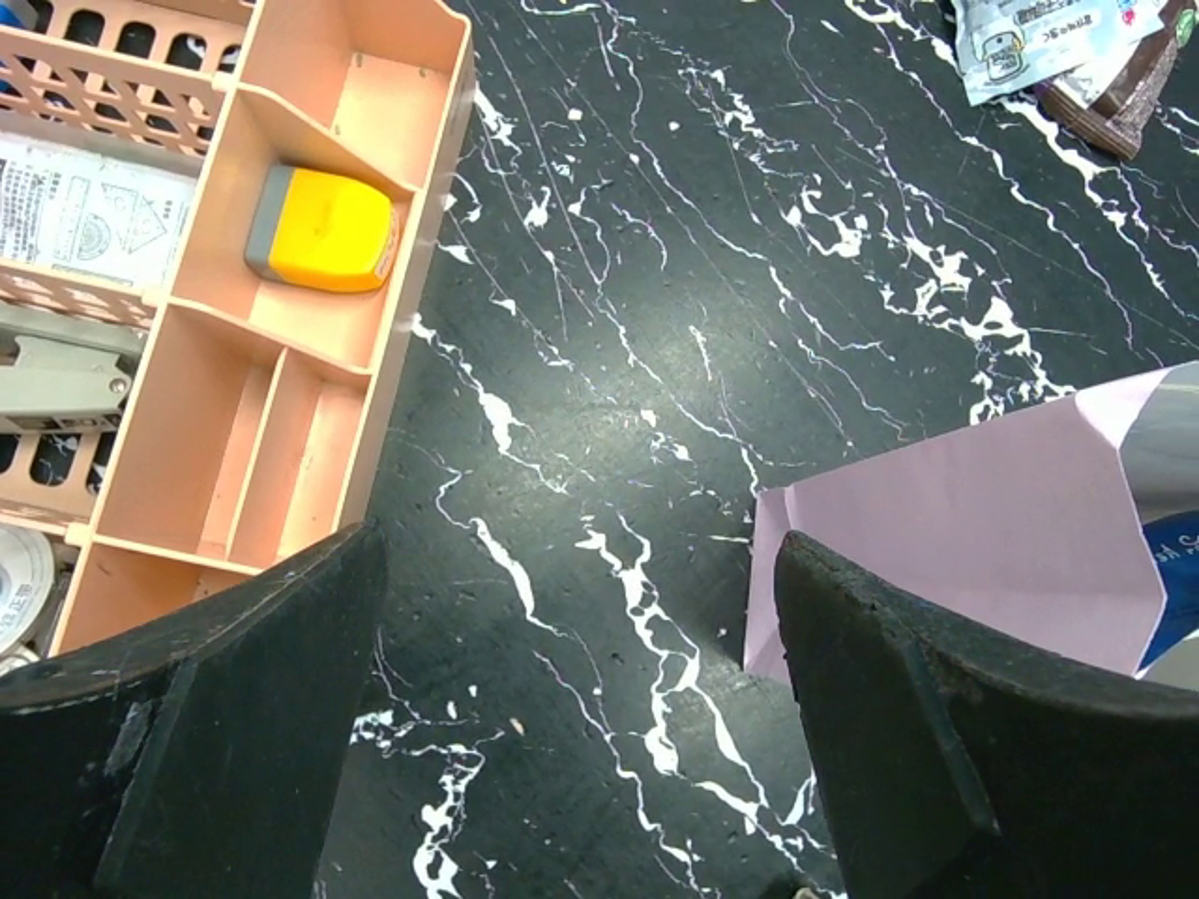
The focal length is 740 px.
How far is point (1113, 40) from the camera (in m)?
0.357
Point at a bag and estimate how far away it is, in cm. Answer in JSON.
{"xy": [1005, 519], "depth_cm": 16.3}
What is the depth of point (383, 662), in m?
0.313
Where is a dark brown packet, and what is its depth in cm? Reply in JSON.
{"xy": [1113, 120], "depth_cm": 36.7}
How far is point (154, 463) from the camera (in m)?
0.252
